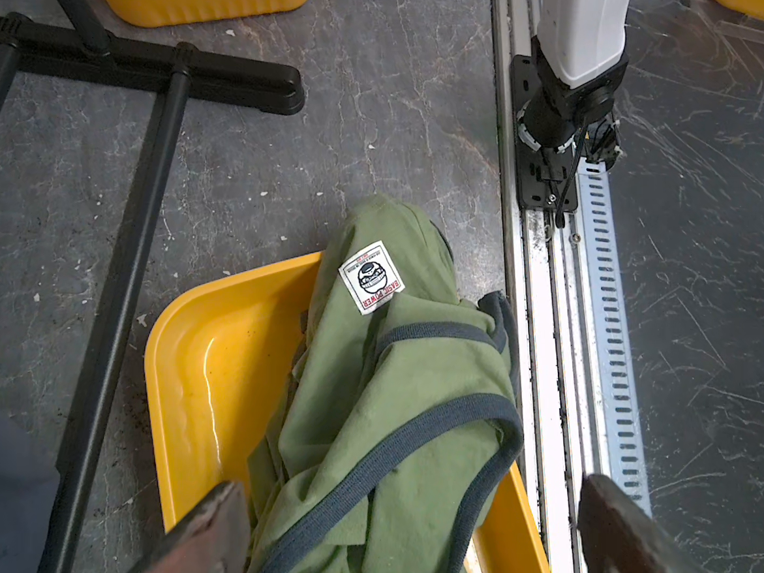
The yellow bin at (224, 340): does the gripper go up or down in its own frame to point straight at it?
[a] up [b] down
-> b
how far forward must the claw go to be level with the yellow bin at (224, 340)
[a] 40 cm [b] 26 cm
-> b
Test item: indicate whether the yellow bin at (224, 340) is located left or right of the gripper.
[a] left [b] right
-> a
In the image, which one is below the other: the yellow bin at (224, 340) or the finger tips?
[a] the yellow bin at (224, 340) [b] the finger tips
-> b
